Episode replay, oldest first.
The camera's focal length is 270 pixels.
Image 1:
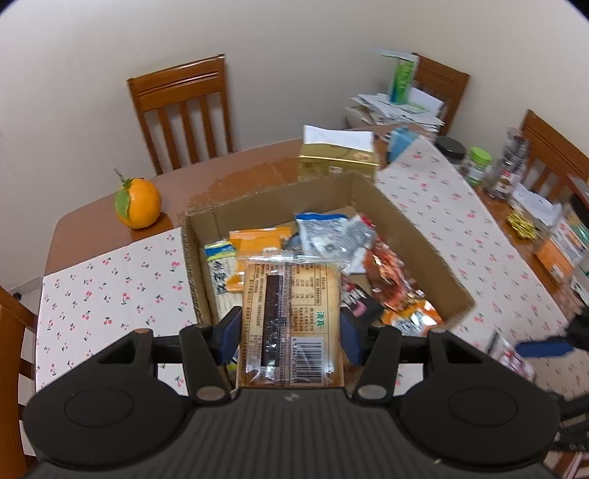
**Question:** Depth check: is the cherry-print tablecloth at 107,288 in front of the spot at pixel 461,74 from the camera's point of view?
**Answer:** yes

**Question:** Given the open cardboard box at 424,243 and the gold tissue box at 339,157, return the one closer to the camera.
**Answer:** the open cardboard box

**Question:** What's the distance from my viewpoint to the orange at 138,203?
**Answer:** 366 mm

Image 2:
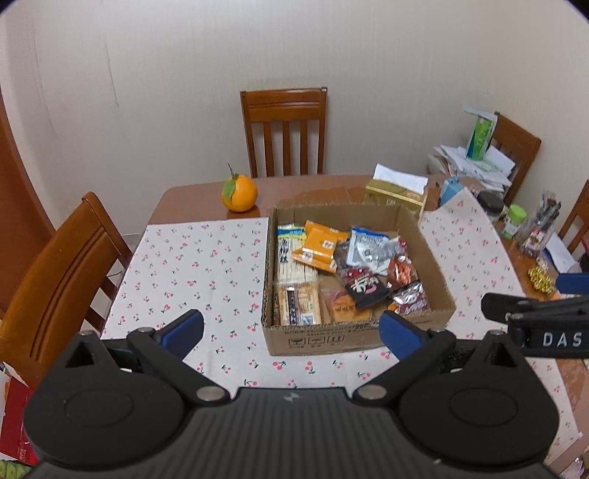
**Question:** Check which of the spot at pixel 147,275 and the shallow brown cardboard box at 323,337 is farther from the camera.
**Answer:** the spot at pixel 147,275

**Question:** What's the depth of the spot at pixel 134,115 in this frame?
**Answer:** 1105 mm

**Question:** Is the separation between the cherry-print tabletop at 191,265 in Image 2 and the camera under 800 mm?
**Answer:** yes

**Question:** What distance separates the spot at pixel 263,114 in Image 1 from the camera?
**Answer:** 1149 mm

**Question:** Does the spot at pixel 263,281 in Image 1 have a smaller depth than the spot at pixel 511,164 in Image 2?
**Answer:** yes

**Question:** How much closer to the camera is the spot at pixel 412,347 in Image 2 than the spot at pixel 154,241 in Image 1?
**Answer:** 287 mm

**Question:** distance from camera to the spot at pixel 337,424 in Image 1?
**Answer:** 49 mm

